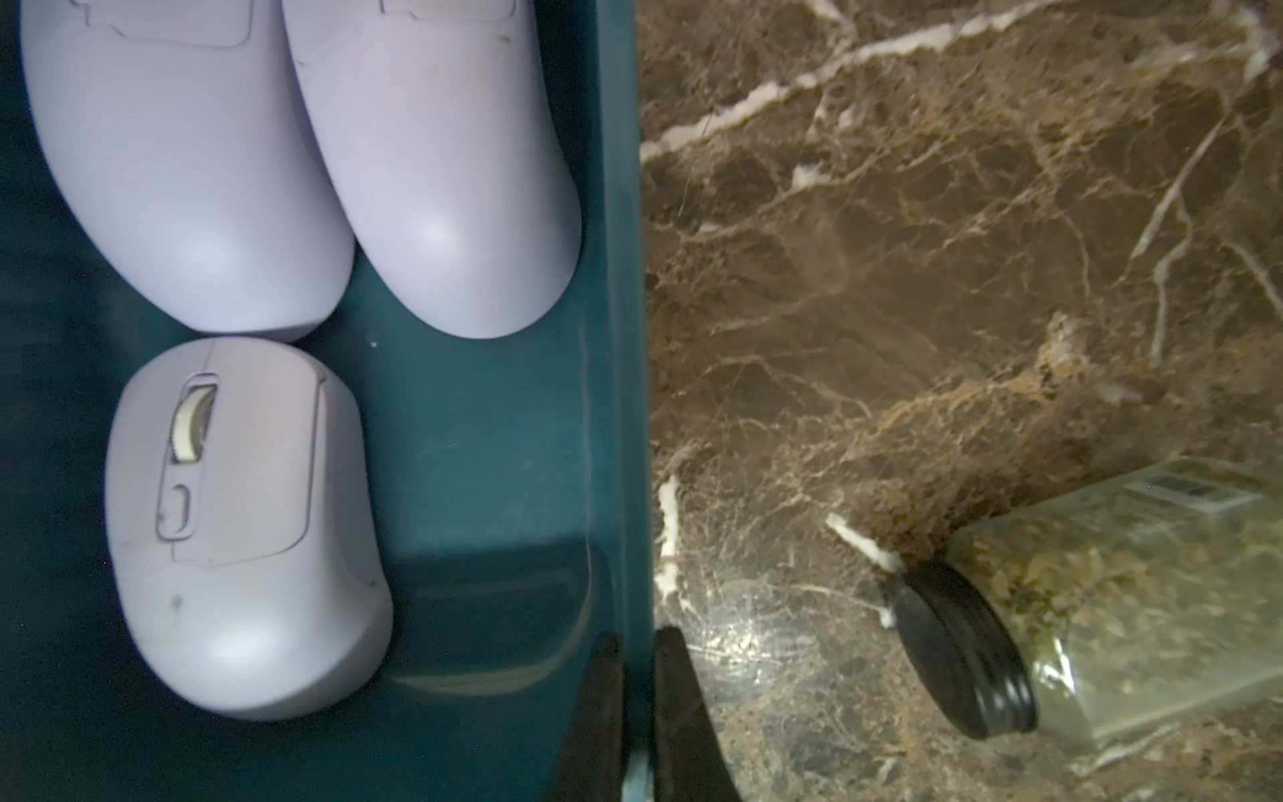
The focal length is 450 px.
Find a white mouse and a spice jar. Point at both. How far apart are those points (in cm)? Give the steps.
White mouse: pixel (256, 599), depth ≈ 11.2 cm
Spice jar: pixel (1089, 619), depth ≈ 11.4 cm
Difference across the image ≈ 20.9 cm
Depth difference = 11.4 − 11.2 = 0.2 cm
Straight-line distance = √(difference across the image² + depth difference²) = √(20.9² + 0.2²) = 20.9 cm
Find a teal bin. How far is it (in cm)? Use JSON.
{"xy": [505, 427], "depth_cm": 14.3}
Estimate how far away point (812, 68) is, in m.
0.134
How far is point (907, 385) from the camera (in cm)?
14.6
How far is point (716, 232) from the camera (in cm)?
13.9
